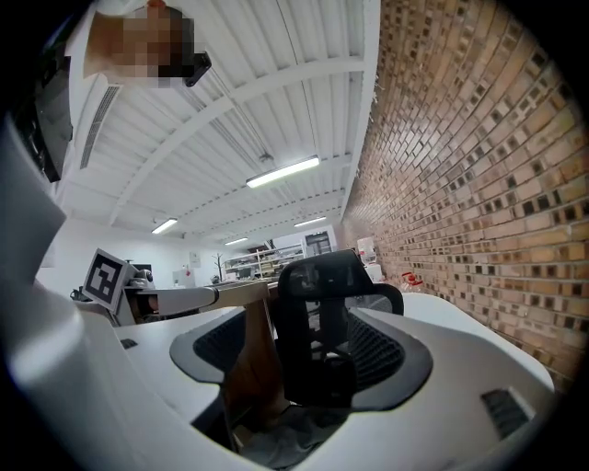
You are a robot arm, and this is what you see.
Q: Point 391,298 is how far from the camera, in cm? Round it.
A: 37 centimetres
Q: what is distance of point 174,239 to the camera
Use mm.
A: 3842 millimetres
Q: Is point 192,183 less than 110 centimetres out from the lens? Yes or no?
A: no
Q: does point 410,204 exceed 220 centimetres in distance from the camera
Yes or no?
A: no
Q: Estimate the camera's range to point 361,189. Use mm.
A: 2231 millimetres
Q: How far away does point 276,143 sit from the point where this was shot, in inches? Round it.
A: 73 inches
